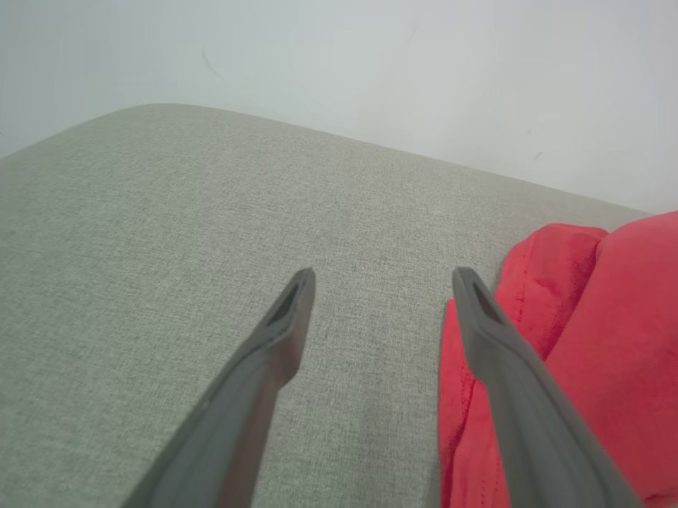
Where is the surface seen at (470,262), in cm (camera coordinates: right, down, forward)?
(9.9, 0.6, 24.8)

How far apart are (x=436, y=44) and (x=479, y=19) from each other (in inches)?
2.80

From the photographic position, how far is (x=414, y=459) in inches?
5.84

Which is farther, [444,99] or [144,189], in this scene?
[444,99]

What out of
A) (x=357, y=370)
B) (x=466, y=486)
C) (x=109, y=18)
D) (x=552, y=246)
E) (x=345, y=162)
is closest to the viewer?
(x=466, y=486)

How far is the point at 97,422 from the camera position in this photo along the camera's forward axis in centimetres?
15.1

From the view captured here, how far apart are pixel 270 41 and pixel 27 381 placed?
559 mm

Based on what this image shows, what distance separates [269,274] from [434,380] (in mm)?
117

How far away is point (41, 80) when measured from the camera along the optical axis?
2.124ft

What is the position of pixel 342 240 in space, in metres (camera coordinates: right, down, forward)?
(0.004, -0.010, 0.250)

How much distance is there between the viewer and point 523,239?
0.934ft

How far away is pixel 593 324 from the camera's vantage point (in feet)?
0.526

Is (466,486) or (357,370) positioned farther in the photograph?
(357,370)

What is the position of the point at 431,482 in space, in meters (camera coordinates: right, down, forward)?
(0.041, 0.103, 0.143)

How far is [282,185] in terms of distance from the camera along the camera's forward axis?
301mm

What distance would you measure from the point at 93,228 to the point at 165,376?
0.416ft

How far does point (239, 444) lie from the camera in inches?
2.44

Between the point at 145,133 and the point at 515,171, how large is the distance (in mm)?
565

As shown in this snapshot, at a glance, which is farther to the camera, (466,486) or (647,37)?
(647,37)

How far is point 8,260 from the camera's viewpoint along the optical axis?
20.9 centimetres

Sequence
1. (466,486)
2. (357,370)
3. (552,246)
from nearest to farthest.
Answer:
(466,486) < (357,370) < (552,246)

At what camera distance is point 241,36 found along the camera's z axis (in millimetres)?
560

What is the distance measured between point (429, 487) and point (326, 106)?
1.899 feet
